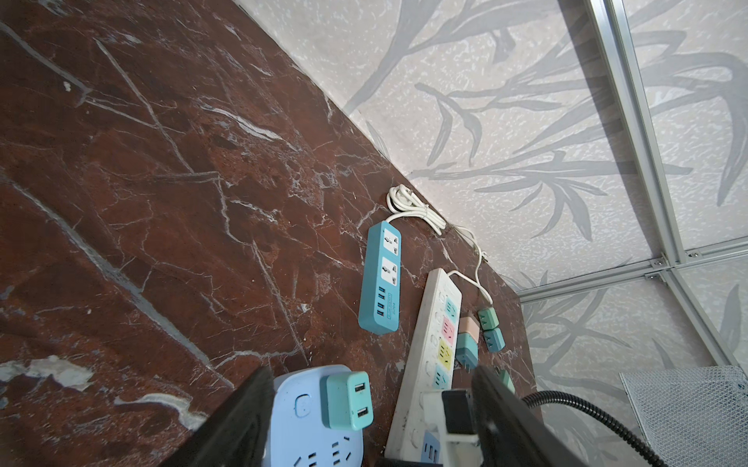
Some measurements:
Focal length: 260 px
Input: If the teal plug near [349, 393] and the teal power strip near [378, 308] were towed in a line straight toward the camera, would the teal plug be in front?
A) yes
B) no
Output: A) yes
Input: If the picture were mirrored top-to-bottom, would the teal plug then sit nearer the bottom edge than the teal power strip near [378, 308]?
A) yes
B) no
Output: B) no
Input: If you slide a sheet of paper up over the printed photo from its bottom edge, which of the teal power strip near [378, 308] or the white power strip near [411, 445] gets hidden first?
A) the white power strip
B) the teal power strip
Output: A) the white power strip
